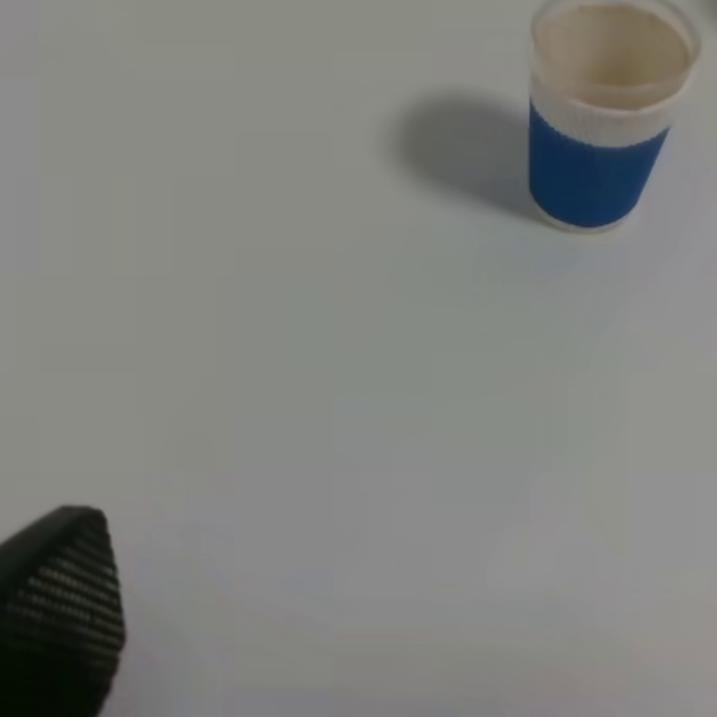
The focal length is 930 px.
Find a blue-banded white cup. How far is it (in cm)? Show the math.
Pixel: (613, 48)
Endpoints: (531, 105), (674, 109)
Span in the image = sqrt((674 - 531)**2 + (109 - 105)**2) = 143 px
Actual span ~ 5.5 cm
Distance = focal length * actual span / span in the image = 930 * 5.5 / 143 = 35.8 cm
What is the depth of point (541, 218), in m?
0.428
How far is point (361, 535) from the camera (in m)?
0.334
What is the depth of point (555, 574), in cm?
32.7
